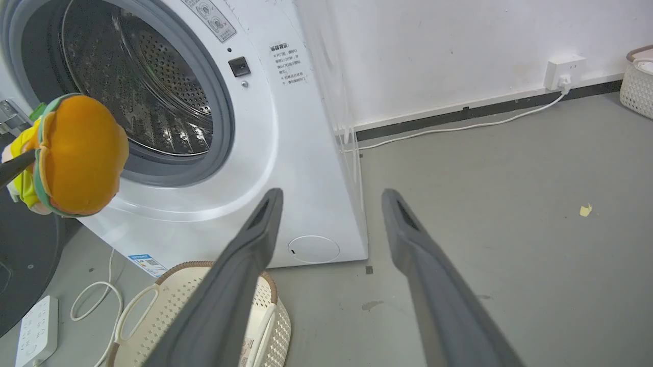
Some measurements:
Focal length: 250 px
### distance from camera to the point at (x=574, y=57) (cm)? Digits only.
73

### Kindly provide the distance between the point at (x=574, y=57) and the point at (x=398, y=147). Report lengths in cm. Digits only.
59

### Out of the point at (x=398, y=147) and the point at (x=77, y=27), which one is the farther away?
point at (x=398, y=147)

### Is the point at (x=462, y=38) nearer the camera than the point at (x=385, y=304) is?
no

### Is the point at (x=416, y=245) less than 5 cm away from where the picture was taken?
no

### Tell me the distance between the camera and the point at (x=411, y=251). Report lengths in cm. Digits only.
8

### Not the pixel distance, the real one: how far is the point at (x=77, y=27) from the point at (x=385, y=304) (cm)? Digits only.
75

